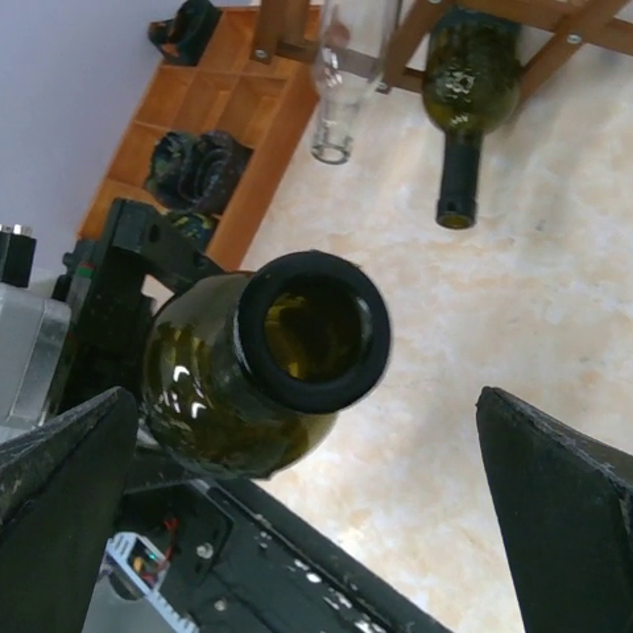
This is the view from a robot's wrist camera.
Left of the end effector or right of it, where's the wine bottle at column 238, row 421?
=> That's left.
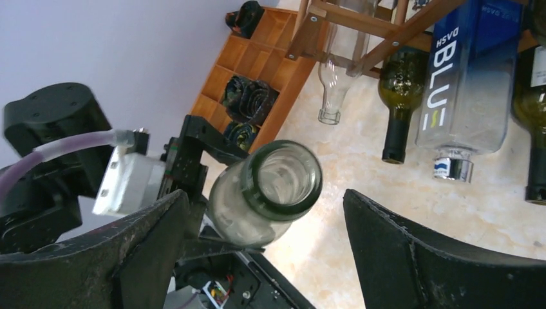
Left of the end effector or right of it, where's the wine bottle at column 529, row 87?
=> That's right.
